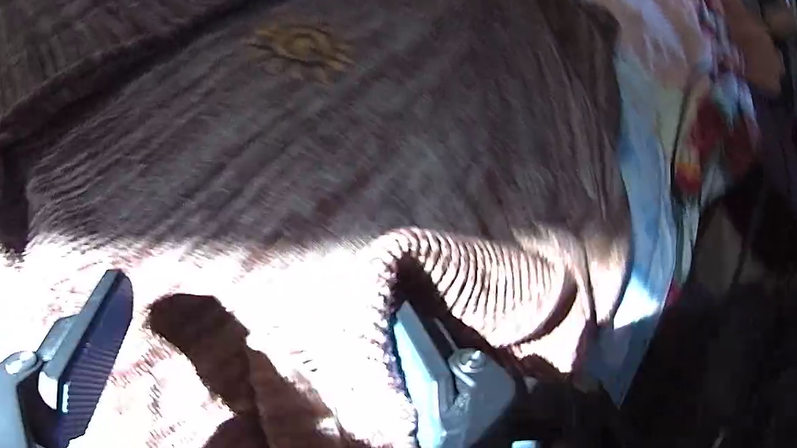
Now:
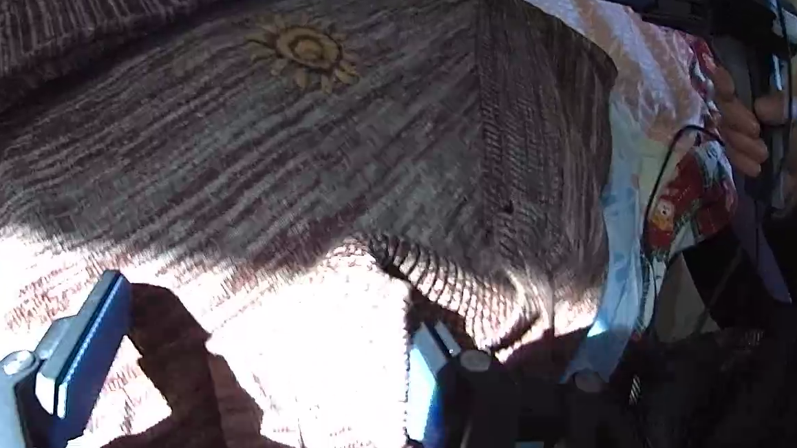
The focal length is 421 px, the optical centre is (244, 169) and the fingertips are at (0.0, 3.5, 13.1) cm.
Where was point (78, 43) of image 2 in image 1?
[88, 68]
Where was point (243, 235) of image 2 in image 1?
[254, 219]
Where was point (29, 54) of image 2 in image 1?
[46, 83]
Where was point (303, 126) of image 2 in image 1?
[304, 115]
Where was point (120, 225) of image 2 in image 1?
[140, 222]
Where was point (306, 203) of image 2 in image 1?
[312, 183]
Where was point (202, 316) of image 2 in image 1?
[224, 297]
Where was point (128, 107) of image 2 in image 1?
[140, 118]
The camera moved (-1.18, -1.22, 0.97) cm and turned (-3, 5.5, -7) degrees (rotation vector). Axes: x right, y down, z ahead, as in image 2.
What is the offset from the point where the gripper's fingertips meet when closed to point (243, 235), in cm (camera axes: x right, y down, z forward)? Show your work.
Match in image 1: (254, 219)
Lens distortion: small
Without the rotation = (254, 219) rotated by (3, -5.5, 7) degrees = (209, 195)
Shift in y = 195 - 235 = -40 px
Pixels from centre = 195 - 169 = 26 px
Depth = (focal length * move down - pixels from centre * move ahead) / shift = (421 * (-1.22) - 26 * 0.97) / (-40) = (-513.62 - 25.22) / (-40) = -538.84 / (-40) = 13.5 cm
Right of the camera = (x - centre x) * depth / focal length = (243 - 244) * 13.5 / 421 = 0.0 cm
Down from the camera = (y - centre y) * depth / focal length = (235 - 169) * 13.5 / 421 = 2.1 cm
Offset = (right, down, depth) - fingertips = (0.0, 2.1, 13.5) - (0.0, 3.5, 13.1) = (0.0, -1.4, 0.4) cm
Is that point where the fingertips would close? maybe
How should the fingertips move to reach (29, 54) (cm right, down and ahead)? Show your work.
Match in image 1: (46, 83)
Lens distortion: too large to triangulate
Depth: about 14.8 cm
Right of the camera: about -8.5 cm
Down from the camera: about -4.6 cm
Offset = (right, down, depth) - fingertips = (-8.5, -4.6, 14.8) - (0.0, 3.5, 13.1) = (-8.5, -8.1, 1.7) cm
Is that point where the fingertips would close? no
